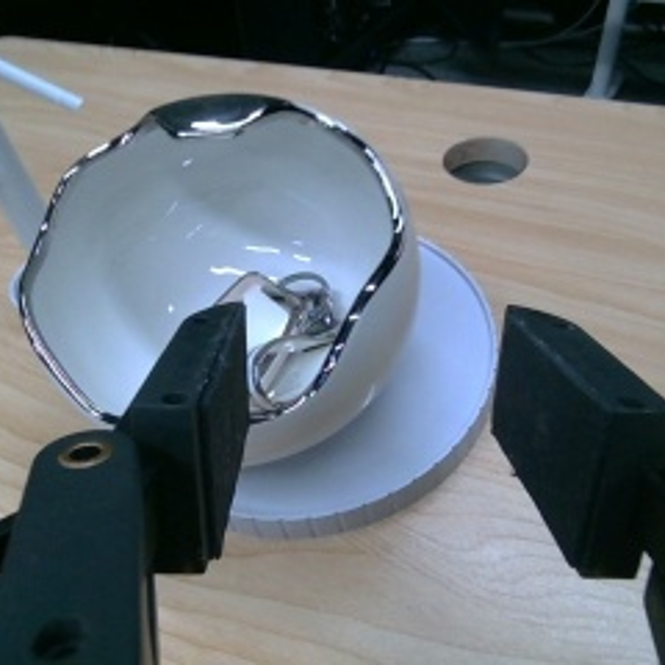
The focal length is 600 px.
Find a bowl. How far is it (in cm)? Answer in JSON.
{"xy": [236, 203], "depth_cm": 25.3}
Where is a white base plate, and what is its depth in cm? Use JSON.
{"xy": [361, 475], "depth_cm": 22.0}
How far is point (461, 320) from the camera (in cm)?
26.1
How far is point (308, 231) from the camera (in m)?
0.25
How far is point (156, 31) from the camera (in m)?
1.27
